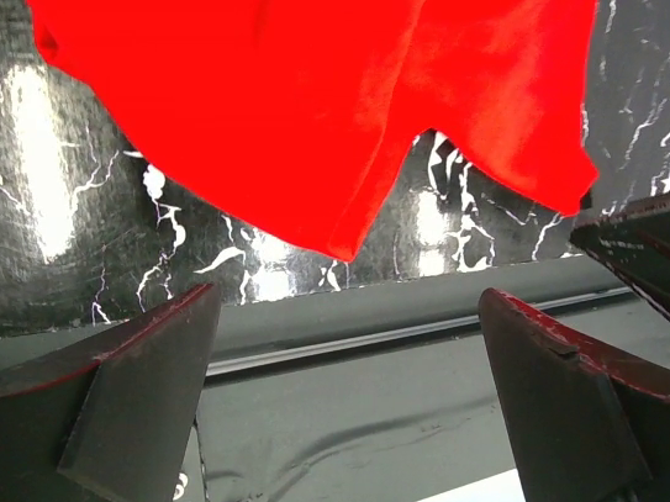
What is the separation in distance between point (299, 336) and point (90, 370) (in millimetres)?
179

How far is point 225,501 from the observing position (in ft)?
0.879

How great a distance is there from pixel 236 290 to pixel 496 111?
0.152 meters

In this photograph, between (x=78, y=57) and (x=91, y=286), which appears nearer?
(x=78, y=57)

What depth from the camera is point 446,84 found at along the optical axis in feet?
0.699

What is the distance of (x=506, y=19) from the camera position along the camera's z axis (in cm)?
20.9

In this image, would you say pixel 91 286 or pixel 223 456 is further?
pixel 223 456

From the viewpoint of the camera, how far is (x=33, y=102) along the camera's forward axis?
0.606 ft

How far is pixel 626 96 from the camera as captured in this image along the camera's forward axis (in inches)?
10.87

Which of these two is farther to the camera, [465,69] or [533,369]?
[465,69]

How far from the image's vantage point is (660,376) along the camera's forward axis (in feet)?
0.266

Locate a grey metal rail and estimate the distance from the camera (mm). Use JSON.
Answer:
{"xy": [364, 342], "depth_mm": 274}

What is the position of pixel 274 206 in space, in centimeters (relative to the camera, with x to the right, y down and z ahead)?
(-2.6, -1.9, 20.9)

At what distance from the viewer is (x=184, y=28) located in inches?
7.25

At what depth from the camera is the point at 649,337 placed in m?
0.355

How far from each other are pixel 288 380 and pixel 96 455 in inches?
7.25

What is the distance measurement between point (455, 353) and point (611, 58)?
19.5 centimetres

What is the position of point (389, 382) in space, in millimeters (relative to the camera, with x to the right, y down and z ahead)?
(32, 78, 285)
